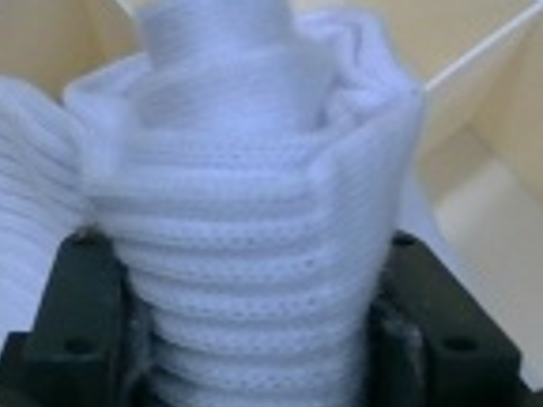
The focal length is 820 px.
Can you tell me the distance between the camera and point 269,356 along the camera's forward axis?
3.32 inches

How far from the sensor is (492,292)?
0.18m

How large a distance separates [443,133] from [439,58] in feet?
0.05

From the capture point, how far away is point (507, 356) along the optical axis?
7.5 centimetres

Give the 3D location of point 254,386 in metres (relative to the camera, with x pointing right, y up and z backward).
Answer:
(-0.002, -0.019, -0.085)

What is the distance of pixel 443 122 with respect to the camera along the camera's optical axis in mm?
172

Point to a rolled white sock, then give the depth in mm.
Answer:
[254,269], 84 mm

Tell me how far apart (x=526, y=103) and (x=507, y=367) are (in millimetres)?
100

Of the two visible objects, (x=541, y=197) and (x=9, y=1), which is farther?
(x=541, y=197)

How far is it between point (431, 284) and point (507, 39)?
72mm

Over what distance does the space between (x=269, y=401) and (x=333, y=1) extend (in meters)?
0.13

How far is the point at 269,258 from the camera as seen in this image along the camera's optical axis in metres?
0.08

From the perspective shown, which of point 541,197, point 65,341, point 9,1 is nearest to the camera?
point 65,341

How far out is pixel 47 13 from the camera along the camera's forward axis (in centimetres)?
15.5

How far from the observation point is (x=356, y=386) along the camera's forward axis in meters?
0.09

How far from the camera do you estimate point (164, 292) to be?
0.285ft

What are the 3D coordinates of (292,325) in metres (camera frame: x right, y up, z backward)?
(0.002, -0.013, -0.085)

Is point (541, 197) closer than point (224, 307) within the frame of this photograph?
No
